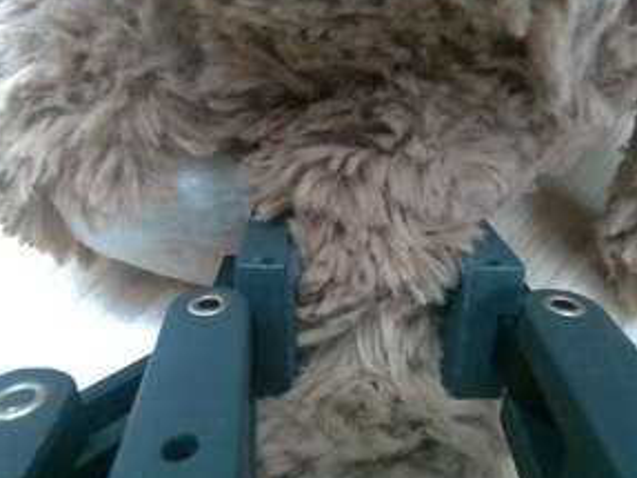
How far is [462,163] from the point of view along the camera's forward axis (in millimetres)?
85

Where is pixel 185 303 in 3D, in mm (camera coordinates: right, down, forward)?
(-21, 10, 76)

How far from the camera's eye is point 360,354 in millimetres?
85

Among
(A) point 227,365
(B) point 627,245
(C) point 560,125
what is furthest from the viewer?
(B) point 627,245

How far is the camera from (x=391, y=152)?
8.4 centimetres

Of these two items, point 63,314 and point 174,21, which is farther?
point 63,314

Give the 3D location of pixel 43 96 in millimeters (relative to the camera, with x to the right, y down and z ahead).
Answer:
(-51, -26, 89)

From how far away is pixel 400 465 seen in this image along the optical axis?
0.283 feet

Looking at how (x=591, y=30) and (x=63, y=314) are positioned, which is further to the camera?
(x=63, y=314)

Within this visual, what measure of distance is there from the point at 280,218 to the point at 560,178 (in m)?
0.12

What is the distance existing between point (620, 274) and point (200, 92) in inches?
5.04

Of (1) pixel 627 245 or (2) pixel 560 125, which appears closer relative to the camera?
(2) pixel 560 125

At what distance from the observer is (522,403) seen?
0.245 ft

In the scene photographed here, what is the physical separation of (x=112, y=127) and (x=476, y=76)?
0.216ft

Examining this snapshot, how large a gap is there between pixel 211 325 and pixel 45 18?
0.209 ft

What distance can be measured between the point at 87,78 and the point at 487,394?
0.09 metres

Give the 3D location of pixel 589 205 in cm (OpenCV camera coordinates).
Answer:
(9.1, -1.1, 16.0)

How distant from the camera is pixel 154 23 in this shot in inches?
3.31

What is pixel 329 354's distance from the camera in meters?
0.09

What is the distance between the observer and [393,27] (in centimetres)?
7.5

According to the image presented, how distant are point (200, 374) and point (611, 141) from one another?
0.567ft

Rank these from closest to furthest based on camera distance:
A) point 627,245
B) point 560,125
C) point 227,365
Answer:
point 227,365 → point 560,125 → point 627,245

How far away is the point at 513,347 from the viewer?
0.256ft
